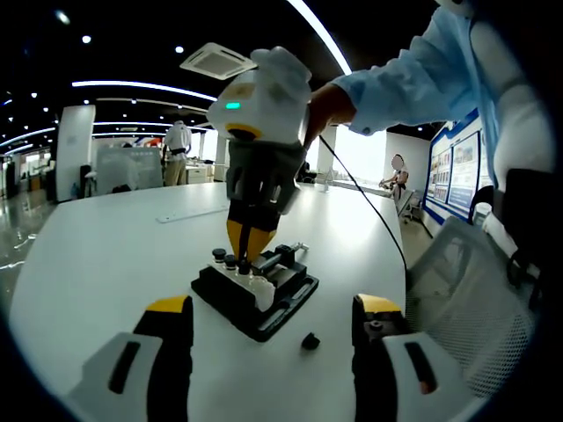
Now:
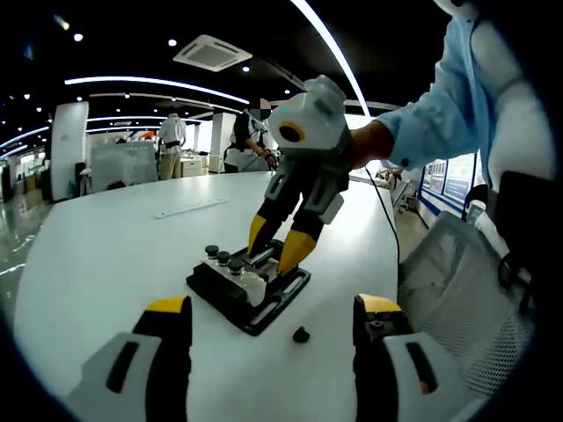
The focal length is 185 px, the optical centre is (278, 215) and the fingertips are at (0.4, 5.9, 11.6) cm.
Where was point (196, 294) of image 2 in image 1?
[202, 299]
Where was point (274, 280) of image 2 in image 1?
[282, 285]
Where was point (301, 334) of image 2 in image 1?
[310, 340]
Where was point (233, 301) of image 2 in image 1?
[241, 306]
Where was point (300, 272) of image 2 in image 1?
[308, 279]
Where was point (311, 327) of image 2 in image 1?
[321, 334]
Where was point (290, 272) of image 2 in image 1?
[297, 277]
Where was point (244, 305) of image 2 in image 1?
[252, 310]
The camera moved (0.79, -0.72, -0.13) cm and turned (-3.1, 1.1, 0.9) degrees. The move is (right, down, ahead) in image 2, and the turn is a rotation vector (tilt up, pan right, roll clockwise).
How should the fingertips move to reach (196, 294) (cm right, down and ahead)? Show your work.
In image 1: (202, 299)
Lens distortion: too large to triangulate
Depth by eye: about 22.2 cm
Right of the camera: about -11.3 cm
Down from the camera: about 11.1 cm
Offset = (right, down, depth) - fingertips = (-11.3, 11.1, 22.2) - (0.4, 5.9, 11.6) = (-11.7, 5.2, 10.6) cm
Is that point where the fingertips would close? no
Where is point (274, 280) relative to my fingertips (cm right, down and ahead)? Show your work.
In image 1: (282, 285)
Lens distortion: small
Without the rotation = (282, 285) rotated by (3.1, -1.1, -0.9) degrees = (279, 274)
Parallax in y = 274 - 280 = -6 px, too small to triangulate
Depth by eye: about 24.1 cm
Right of the camera: about -0.6 cm
Down from the camera: about 8.8 cm
Offset = (right, down, depth) - fingertips = (-0.6, 8.8, 24.1) - (0.4, 5.9, 11.6) = (-1.0, 2.9, 12.5) cm
Is that point where the fingertips would close? no
